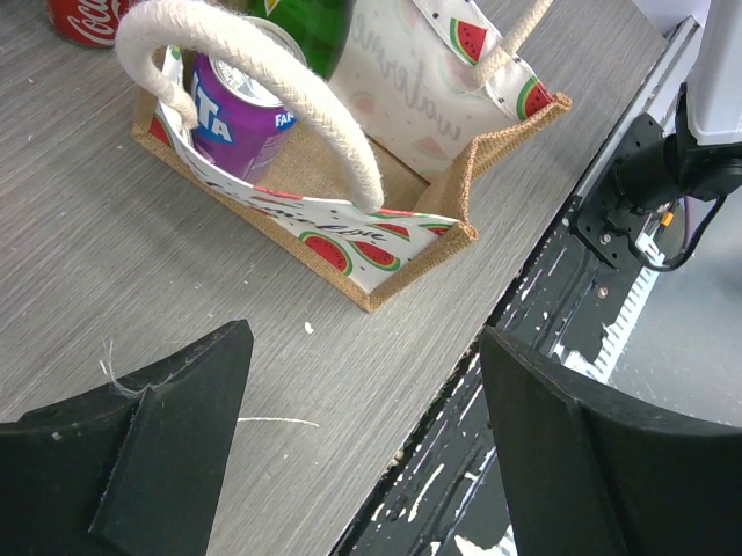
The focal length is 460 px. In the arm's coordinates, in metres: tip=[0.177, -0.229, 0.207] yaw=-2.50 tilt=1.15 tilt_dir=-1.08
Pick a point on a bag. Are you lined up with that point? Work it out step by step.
Bag: pixel (331, 219)
Spot straight below the gripper: (276, 363)
Offset right in the picture: about 0.008 m
Offset up in the picture: about 0.071 m
Picture right, in the arm's axes = (cos(yaw), sin(yaw)) = (cos(-2.50), sin(-2.50)) = (-0.801, -0.598)
Picture up, in the arm's axes = (-sin(yaw), cos(yaw)) = (0.598, -0.801)
Move = offset right * picture right + offset up * picture up = 0.008 * (-0.801, -0.598) + 0.071 * (0.598, -0.801) = (0.036, -0.062) m
New position = tip + move = (0.177, -0.229) + (0.036, -0.062) = (0.213, -0.291) m
Length of the move = sqrt(0.036^2 + (-0.062)^2) = 0.072 m
Lined up (within 0.02 m)? 0.072 >= 0.02, so no
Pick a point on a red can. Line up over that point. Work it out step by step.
Red can: pixel (88, 22)
Spot straight below the gripper: (276, 363)
Offset right in the picture: about -0.143 m
Offset up in the picture: about 0.216 m
Picture right, in the arm's axes = (cos(yaw), sin(yaw)) = (cos(-2.50), sin(-2.50)) = (-0.801, -0.598)
Picture up, in the arm's axes = (-sin(yaw), cos(yaw)) = (0.598, -0.801)
Move = offset right * picture right + offset up * picture up = -0.143 * (-0.801, -0.598) + 0.216 * (0.598, -0.801) = (0.244, -0.088) m
New position = tip + move = (0.177, -0.229) + (0.244, -0.088) = (0.421, -0.317) m
Length of the move = sqrt(0.244^2 + (-0.088)^2) = 0.259 m
Lined up before moving (within 0.02 m)? 0.259 >= 0.02, so no
